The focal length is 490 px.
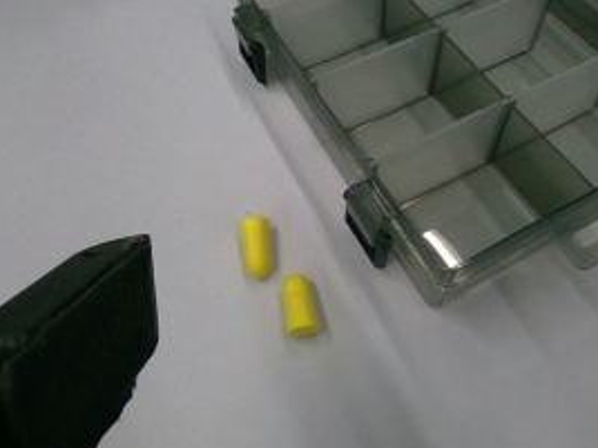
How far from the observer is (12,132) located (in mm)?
258

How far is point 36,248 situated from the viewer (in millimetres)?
223

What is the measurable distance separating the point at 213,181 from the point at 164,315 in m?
0.065

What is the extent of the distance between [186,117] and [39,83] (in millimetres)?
90

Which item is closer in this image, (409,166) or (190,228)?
(409,166)

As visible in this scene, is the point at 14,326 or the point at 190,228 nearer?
the point at 14,326

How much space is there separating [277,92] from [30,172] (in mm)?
126

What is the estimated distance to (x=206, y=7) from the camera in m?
0.288

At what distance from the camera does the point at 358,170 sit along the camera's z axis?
7.04 inches

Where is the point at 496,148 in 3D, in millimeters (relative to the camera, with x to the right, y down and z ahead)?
(86, -33, 202)

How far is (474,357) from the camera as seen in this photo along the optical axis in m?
0.178

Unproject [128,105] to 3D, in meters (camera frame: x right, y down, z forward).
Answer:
(-0.087, -0.061, 0.257)

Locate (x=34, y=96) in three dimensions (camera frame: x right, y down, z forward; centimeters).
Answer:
(-14.0, -6.8, 26.8)

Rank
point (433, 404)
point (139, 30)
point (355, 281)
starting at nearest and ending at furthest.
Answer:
point (433, 404) → point (355, 281) → point (139, 30)

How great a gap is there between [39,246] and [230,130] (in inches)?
3.94

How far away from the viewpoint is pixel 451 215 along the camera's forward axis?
20.5cm

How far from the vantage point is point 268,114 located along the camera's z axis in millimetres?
244

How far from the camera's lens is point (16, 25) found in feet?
0.976

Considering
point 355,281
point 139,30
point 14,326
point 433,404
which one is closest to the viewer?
point 14,326

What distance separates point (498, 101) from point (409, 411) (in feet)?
0.405

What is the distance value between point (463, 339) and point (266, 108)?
145 mm

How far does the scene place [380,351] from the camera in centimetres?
18.3

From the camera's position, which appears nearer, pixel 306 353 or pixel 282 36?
pixel 306 353
